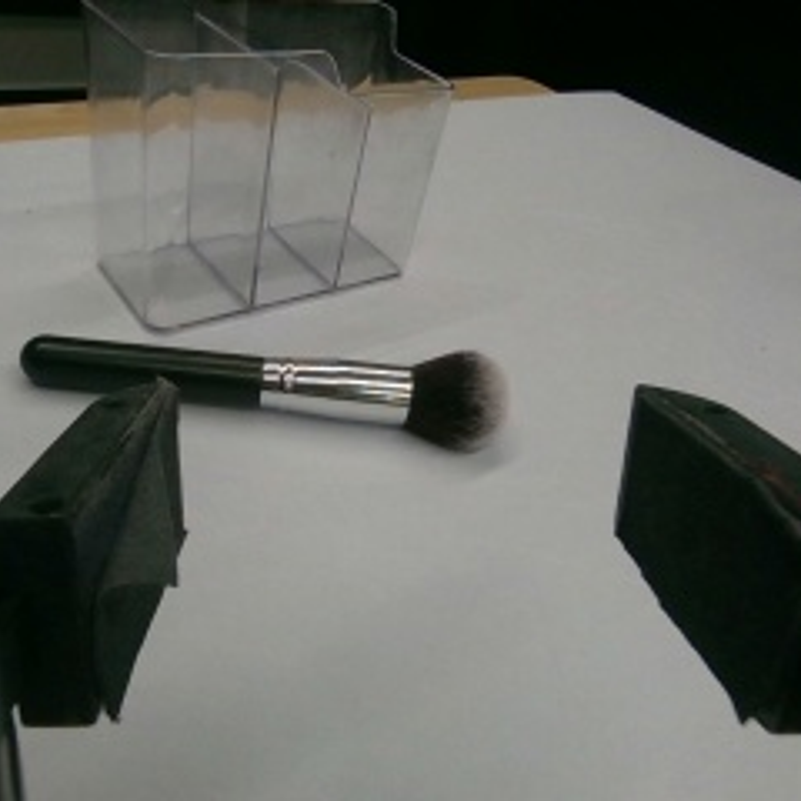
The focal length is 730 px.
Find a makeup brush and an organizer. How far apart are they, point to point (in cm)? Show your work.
Makeup brush: pixel (442, 395), depth ~ 24.6 cm
Organizer: pixel (268, 118), depth ~ 23.8 cm
Gap in the image plane ~ 10.8 cm
Depth gap = 24.6 - 23.8 = 0.8 cm
Distance = sqrt(gap in the image plane**2 + depth gap**2) = sqrt(10.8**2 + 0.8**2) = 10.8 cm
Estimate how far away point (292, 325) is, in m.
0.29
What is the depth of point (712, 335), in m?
0.35
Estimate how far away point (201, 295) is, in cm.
27.2
